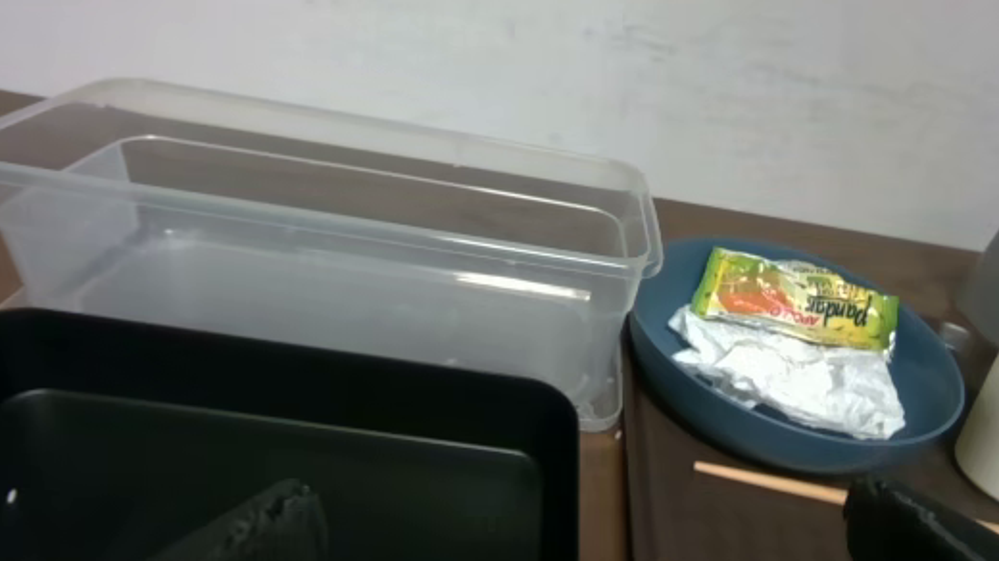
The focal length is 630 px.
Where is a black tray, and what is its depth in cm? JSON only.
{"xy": [139, 423], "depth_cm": 28.9}
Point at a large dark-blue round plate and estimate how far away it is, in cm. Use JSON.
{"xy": [757, 433], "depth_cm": 31.0}
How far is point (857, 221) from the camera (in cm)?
65.6
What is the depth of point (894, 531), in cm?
8.3
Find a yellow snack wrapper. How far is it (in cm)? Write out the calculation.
Location: (788, 296)
Endpoints: (704, 277), (896, 322)
Size in the image = sqrt((896 - 704)**2 + (322 - 277)**2) = 197 px
Physical size ~ 13.1 cm
Distance from the camera = focal length * physical size / size in the image = 630 * 13.1 / 197 = 41.9 cm
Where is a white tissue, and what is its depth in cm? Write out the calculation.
Location: (827, 383)
Endpoints: (684, 351), (897, 401)
Size in the image = sqrt((897 - 684)**2 + (401 - 351)**2) = 219 px
Physical size ~ 12.5 cm
Distance from the camera = focal length * physical size / size in the image = 630 * 12.5 / 219 = 36.0 cm
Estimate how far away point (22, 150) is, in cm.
29.6
